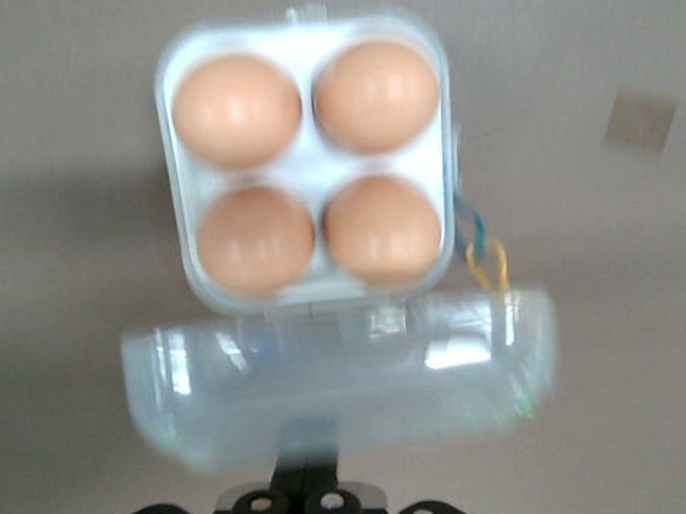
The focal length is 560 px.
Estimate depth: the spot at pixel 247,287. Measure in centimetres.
19.7 centimetres from the camera.
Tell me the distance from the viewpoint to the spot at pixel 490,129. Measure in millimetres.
The spot at pixel 490,129 sits about 236 millimetres away.
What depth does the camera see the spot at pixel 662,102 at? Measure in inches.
Close to 9.5 inches.
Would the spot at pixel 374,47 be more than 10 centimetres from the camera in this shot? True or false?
true
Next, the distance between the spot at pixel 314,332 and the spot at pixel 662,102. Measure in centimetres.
18.3 centimetres
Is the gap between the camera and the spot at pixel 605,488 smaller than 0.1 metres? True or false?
false
